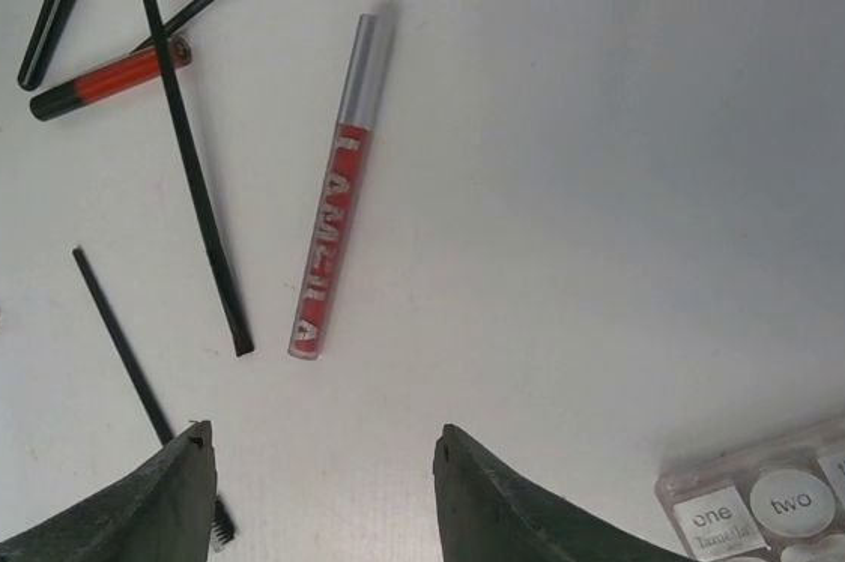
> Treated as a south-up map, would the red lip tube at pixel (372,45) lie to the south of the numbered palette at pixel (815,507)? Return JSON.
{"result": "yes"}
> If this shot were printed on clear film and looked at from the back, would the numbered palette at pixel (815,507) appear on the left or right of the red lip tube at pixel (372,45)? Return JSON.
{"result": "left"}
> If you cut the photo vertically between the numbered palette at pixel (815,507) and the red lip tube at pixel (372,45), would the red lip tube at pixel (372,45) be on the right-hand piece? Return JSON.
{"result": "no"}
> Assuming the thin black brush at pixel (155,413) and the numbered palette at pixel (815,507) were identical in real size, which would cover more pixels, the thin black brush at pixel (155,413) or the numbered palette at pixel (815,507)? Return JSON.
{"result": "the numbered palette"}
